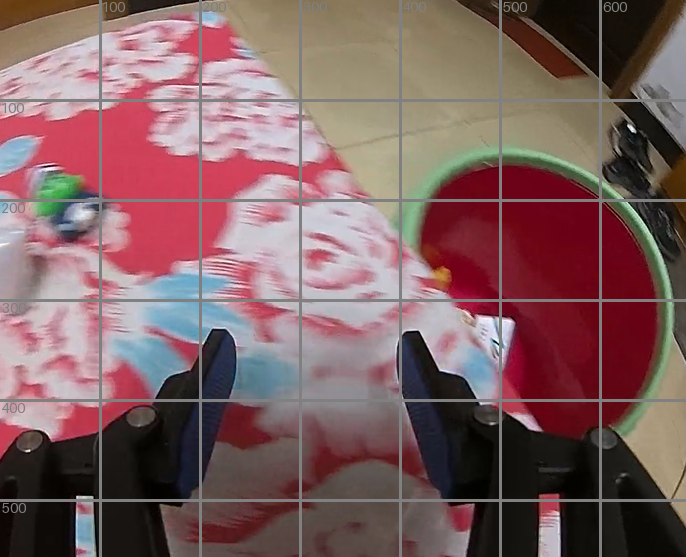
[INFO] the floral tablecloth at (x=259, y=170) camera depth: 0.202 metres
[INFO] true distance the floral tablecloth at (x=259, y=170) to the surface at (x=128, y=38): 0.184 metres
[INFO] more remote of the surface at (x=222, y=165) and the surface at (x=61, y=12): The surface at (x=61, y=12)
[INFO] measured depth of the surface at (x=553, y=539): 0.138 metres
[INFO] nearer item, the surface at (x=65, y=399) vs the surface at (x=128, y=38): The surface at (x=65, y=399)
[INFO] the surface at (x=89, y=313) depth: 0.147 metres
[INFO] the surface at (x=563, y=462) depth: 0.071 metres
